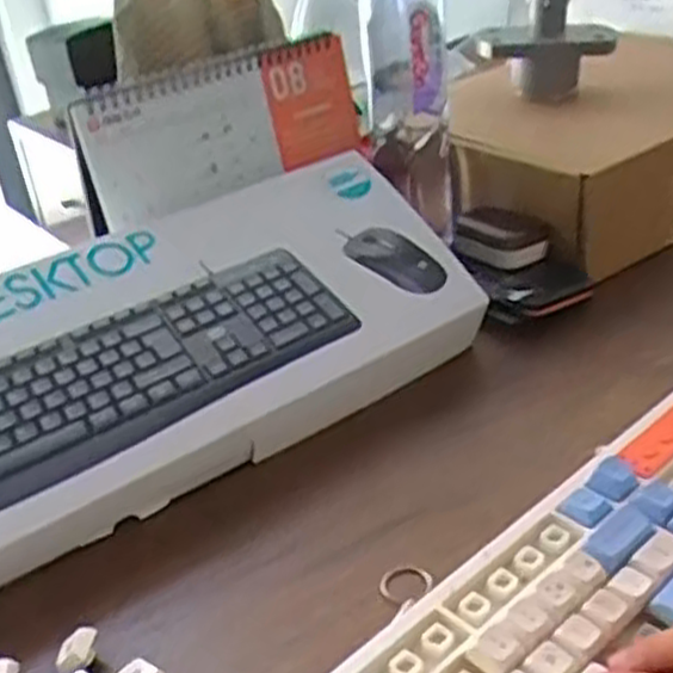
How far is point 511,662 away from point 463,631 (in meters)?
0.03

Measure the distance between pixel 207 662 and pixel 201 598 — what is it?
0.122ft

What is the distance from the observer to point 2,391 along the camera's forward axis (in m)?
0.48

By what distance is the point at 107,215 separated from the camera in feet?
2.00

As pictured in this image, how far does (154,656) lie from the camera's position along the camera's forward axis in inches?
16.25

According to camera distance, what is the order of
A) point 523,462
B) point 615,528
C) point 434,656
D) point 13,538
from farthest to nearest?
point 523,462 → point 13,538 → point 615,528 → point 434,656

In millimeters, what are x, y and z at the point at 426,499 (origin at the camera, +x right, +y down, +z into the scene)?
(50, 90, 501)

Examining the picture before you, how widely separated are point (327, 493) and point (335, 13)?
404 millimetres

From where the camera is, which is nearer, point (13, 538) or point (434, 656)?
point (434, 656)

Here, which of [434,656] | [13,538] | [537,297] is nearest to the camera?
[434,656]

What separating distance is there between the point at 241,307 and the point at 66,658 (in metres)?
0.22

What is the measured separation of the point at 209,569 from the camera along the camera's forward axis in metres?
0.45

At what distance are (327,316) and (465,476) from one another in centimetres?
12.8

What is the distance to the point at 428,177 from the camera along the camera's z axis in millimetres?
757

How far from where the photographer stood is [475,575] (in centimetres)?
39.5

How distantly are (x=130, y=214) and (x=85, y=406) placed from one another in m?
0.17

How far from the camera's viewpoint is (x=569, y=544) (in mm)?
416

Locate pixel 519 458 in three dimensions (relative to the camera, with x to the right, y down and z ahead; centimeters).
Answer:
(10.6, 7.1, 52.4)

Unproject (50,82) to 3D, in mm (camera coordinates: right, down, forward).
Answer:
(-504, -446, 1662)

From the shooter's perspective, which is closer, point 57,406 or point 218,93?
point 57,406

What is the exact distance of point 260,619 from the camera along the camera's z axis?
0.43 meters

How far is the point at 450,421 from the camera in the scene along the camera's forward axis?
0.57 meters

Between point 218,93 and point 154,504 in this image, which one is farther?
point 218,93
